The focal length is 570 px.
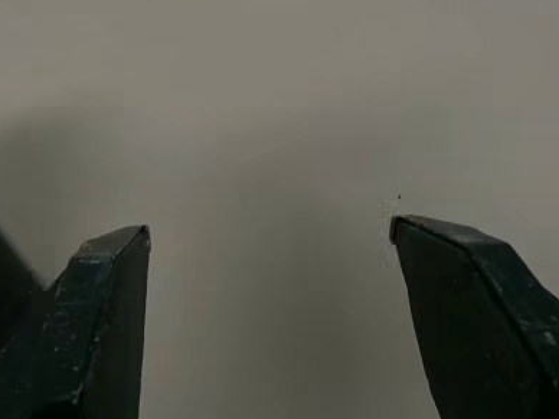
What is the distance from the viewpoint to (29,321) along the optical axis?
6.6cm

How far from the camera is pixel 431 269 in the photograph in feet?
0.31

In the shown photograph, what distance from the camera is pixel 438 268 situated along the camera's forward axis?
0.297 ft

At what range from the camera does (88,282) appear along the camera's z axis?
0.07 m

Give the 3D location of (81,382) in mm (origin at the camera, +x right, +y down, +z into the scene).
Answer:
(-21, 18, 59)

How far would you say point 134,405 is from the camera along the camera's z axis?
8.1cm

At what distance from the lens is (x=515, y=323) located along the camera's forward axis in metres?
0.07

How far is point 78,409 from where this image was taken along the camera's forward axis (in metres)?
0.06

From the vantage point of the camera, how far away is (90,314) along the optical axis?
6.7cm

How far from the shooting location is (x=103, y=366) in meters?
0.06
